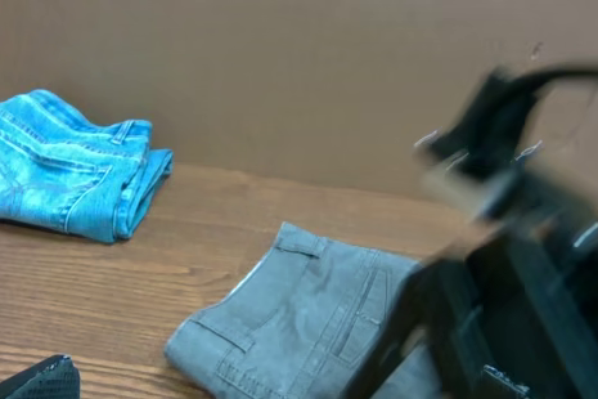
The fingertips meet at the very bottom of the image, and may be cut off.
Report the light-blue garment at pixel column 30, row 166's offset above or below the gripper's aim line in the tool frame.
Down 0.060 meters

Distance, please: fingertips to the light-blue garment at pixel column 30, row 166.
Roughly 0.449 meters

